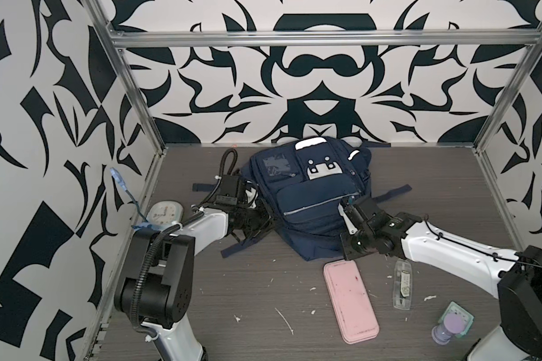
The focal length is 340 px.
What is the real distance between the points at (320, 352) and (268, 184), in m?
0.496
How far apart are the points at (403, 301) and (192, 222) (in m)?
0.581
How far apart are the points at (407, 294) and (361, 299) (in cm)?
12.1
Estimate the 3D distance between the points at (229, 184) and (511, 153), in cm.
91.1
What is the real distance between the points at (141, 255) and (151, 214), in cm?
56.0
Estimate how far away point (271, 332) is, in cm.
83.5
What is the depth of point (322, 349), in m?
0.812
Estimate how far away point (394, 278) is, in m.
0.917
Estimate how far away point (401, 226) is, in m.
0.635
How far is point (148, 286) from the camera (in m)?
0.486
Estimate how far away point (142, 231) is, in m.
0.519
